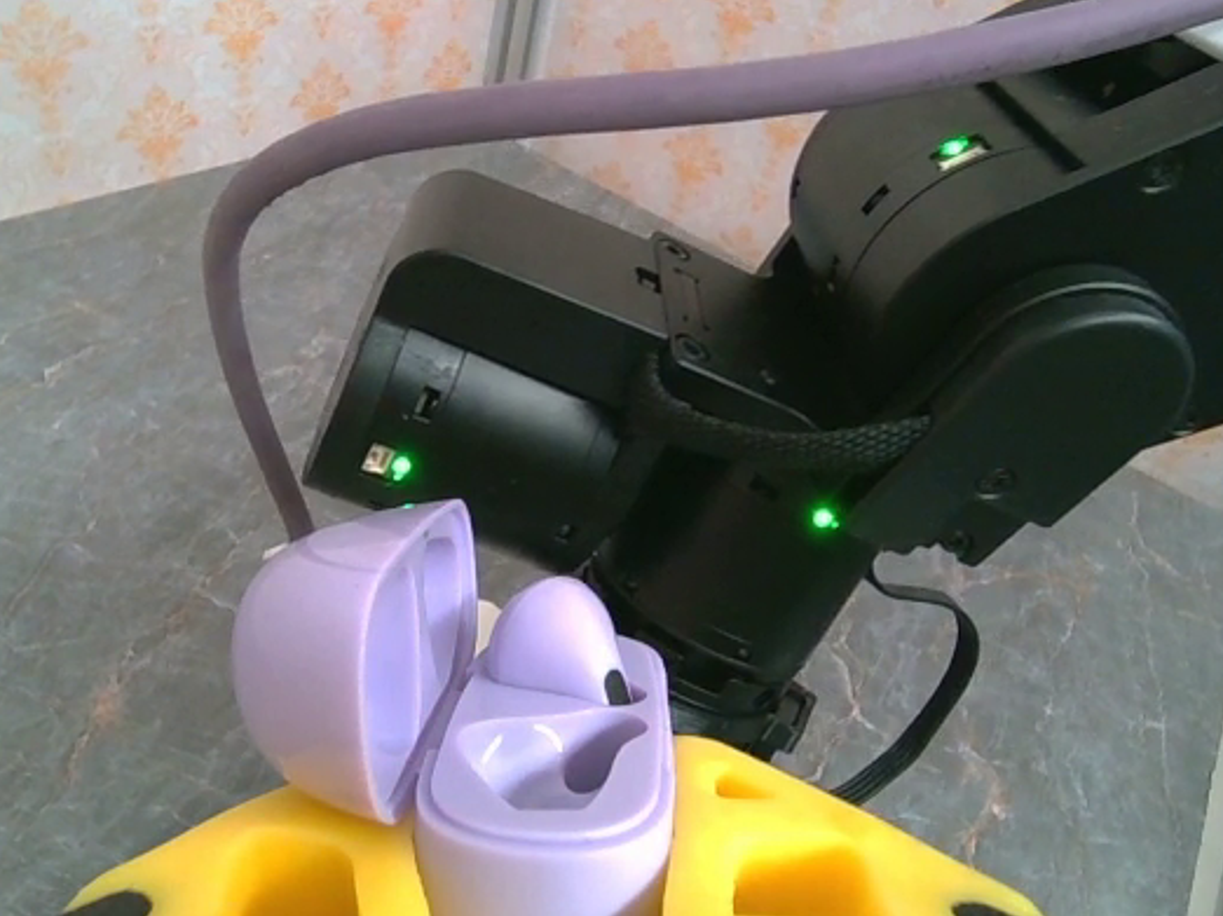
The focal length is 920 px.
A curtain drawn sideways across the camera's view hides the lid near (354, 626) sooner than the seated lilac earbud near (554, 640). Was it drawn from the right or left?
left
Which would be the incorrect pick if the instruction was 'take the one on the left in this view', the seated lilac earbud near (554, 640) or the lid?
the seated lilac earbud
